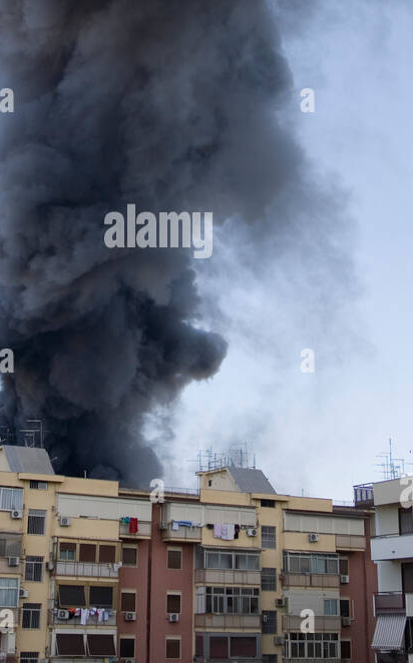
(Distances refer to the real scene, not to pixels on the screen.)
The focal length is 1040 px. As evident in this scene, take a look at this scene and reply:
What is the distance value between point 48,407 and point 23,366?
3017mm

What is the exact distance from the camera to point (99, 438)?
216 feet

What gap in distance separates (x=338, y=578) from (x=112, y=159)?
28675 millimetres

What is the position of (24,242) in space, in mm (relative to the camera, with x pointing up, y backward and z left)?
(5285, -61340, 10854)

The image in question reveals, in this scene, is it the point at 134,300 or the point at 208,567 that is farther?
the point at 134,300

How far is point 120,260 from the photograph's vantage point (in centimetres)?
6574

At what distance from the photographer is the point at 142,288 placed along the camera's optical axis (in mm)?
66952

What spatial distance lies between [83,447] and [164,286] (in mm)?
11655

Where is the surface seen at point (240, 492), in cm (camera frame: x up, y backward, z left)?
(-887, -5815, -182)

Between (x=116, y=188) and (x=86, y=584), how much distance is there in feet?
84.1

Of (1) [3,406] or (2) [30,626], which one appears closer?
(2) [30,626]

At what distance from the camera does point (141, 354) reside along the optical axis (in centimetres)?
6979

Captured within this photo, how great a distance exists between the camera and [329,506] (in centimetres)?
6086

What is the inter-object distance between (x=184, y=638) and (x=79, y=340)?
795 inches

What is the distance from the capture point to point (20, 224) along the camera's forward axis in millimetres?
60717

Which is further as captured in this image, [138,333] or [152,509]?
[138,333]

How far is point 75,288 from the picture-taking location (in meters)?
63.3

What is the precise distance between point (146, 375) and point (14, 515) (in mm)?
21654

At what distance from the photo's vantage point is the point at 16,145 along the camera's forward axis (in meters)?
63.1

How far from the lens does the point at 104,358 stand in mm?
65505

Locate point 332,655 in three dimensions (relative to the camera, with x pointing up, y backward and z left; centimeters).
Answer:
(-1758, -5786, -679)
